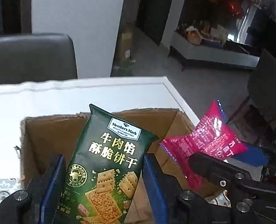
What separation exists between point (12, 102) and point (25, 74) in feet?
0.387

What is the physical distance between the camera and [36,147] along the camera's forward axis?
0.823ft

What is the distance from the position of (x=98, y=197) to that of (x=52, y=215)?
0.031 m

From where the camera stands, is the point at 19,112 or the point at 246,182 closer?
the point at 246,182

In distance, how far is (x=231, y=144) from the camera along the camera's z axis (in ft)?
0.486

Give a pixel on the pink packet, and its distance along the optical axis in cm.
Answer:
[204, 144], 15.4 cm

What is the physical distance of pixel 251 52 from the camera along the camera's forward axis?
2.698m

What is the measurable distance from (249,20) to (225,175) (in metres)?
3.411

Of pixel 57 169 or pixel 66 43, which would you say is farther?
pixel 66 43

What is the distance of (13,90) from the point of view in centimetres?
44.0

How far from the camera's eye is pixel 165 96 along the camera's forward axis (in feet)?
1.927

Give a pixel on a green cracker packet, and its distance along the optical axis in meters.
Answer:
(106, 176), 0.106 meters

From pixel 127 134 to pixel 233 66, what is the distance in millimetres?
2999

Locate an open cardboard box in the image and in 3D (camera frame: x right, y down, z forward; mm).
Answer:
[42, 144], at (-133, 47, 250)

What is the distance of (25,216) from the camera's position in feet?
0.199

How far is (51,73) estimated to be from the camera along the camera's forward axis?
527 millimetres

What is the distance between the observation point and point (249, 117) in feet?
6.250

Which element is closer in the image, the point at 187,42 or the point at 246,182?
the point at 246,182

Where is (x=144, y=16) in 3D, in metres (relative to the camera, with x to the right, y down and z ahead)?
(0.159, -1.624, 3.060)

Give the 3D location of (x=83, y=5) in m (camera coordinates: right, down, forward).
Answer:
(-0.317, -0.665, 1.049)
